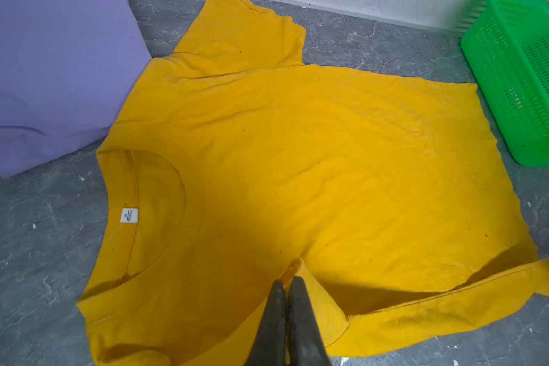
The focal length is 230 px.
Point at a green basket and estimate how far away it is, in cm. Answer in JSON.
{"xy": [521, 21], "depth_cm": 54.5}
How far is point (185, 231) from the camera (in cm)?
25.7
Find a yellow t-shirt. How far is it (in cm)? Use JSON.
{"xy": [332, 176], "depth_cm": 33.2}
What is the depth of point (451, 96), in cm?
46.8
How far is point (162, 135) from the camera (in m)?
0.277
